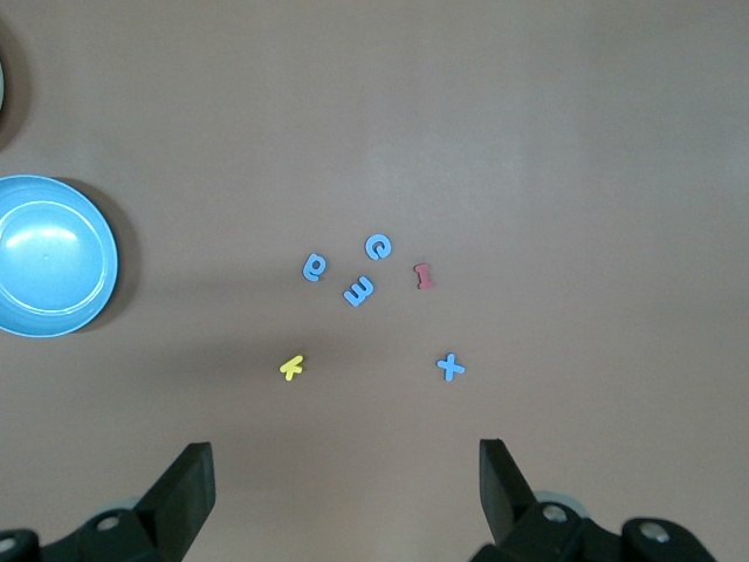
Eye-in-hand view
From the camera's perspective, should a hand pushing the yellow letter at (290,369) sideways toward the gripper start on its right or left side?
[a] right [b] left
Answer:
b
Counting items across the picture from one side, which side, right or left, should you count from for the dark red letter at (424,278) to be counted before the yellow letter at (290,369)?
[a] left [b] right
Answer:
b
